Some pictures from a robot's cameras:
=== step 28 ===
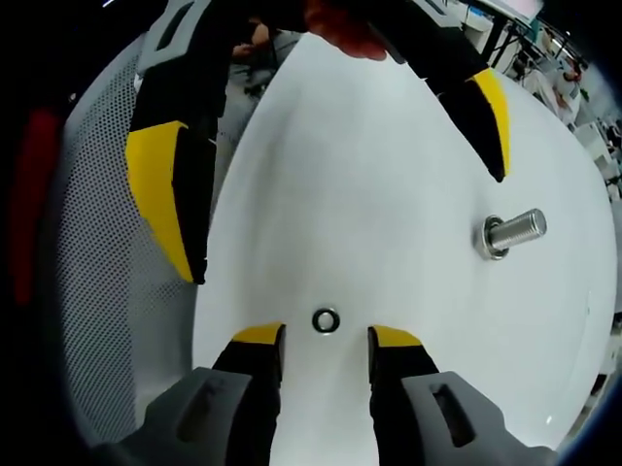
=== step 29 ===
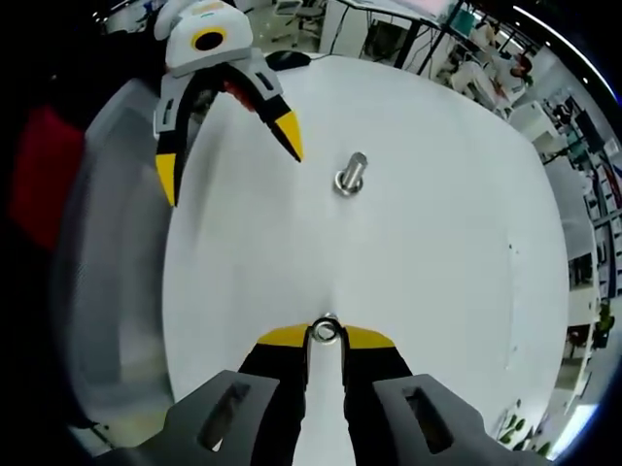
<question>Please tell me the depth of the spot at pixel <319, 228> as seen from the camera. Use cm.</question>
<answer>24.9 centimeters</answer>
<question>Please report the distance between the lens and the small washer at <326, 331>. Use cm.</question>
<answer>12.7 centimeters</answer>
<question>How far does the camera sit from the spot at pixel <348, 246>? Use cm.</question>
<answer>24.7 centimeters</answer>
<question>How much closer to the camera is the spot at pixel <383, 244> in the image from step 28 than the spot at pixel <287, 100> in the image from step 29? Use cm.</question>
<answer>15.8 centimeters</answer>
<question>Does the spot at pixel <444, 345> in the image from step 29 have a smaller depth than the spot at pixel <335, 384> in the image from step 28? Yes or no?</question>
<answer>no</answer>
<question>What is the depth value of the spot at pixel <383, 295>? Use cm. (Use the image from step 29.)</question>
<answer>23.6 centimeters</answer>
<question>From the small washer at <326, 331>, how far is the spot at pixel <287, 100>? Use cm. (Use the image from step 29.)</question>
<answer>35.8 centimeters</answer>
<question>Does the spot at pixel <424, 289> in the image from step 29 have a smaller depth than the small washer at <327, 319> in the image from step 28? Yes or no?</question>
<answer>no</answer>
